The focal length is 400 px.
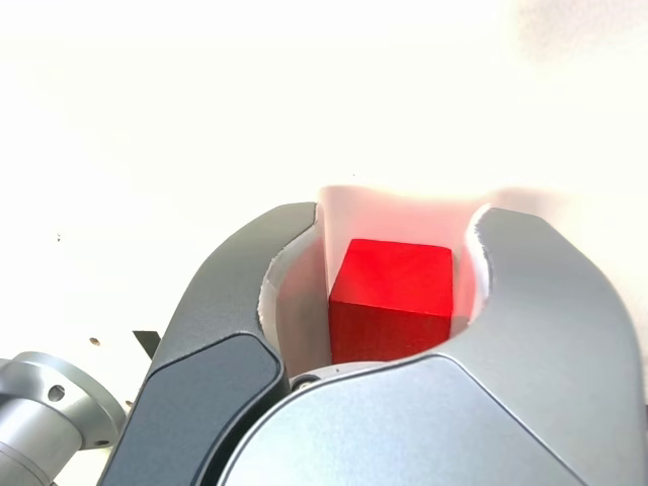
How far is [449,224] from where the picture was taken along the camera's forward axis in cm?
14.9

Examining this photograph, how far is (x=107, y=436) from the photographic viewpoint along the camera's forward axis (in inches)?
12.16

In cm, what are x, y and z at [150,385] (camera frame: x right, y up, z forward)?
(-2.9, -2.4, 6.6)

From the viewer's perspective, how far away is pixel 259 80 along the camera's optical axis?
140mm

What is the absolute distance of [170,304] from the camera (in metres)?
0.22

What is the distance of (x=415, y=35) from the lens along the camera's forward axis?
0.391 feet

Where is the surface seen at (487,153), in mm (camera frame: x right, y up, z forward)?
(56, 30, 131)

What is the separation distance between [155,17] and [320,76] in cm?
6.3

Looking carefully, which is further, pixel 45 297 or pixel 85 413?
pixel 85 413

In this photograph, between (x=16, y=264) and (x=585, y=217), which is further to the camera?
(x=16, y=264)

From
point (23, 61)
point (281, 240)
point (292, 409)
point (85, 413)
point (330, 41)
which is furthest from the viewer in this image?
point (85, 413)

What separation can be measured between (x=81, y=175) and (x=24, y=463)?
214mm

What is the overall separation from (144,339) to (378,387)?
22.7 centimetres

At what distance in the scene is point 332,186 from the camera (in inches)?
6.05

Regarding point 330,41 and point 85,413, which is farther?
point 85,413

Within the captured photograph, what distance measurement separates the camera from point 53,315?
0.26 meters

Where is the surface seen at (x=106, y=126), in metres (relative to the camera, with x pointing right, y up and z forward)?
(-0.092, 0.050, 0.168)

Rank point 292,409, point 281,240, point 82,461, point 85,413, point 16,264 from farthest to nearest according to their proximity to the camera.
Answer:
point 82,461 > point 85,413 > point 16,264 > point 281,240 > point 292,409

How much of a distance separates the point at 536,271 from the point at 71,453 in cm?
35.1

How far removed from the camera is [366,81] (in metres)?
0.13

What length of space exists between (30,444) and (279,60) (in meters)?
0.30

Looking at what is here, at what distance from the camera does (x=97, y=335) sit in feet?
0.85

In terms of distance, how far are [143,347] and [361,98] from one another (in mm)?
210
